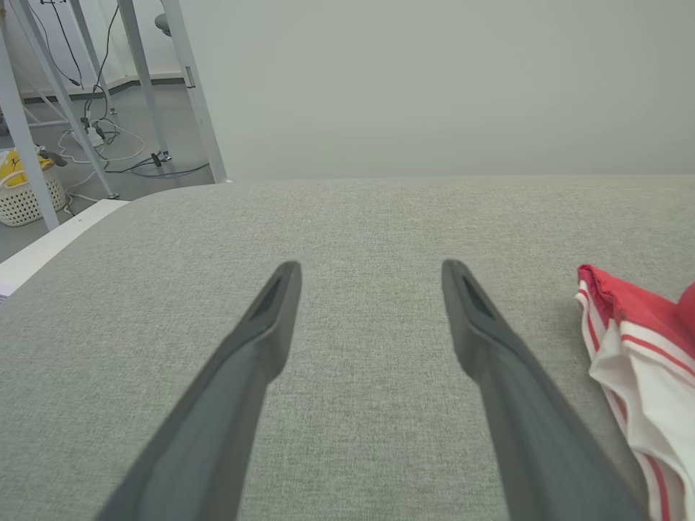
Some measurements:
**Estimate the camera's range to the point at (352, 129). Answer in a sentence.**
From the lens, the point at (352, 129) is about 63.2 centimetres away.

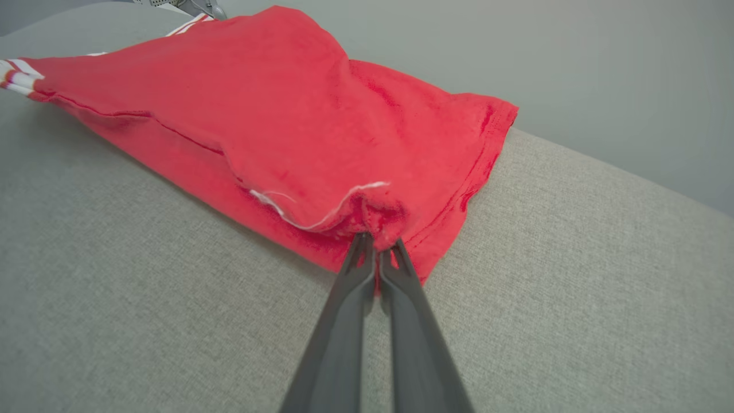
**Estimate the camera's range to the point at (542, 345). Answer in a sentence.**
From the lens, the point at (542, 345) is about 16.7 centimetres away.

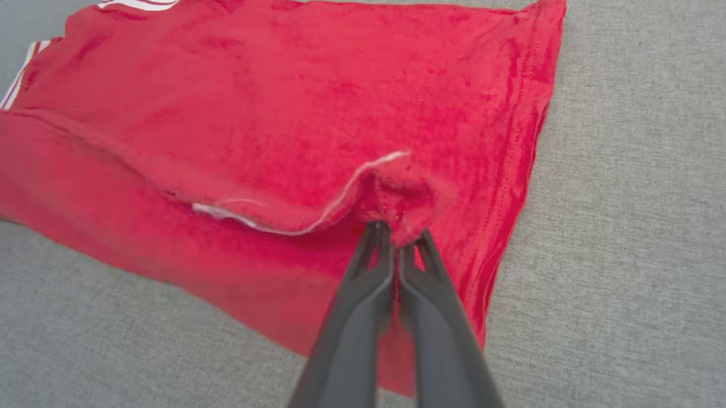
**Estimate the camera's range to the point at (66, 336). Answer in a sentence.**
From the lens, the point at (66, 336) is about 22.0 centimetres away.

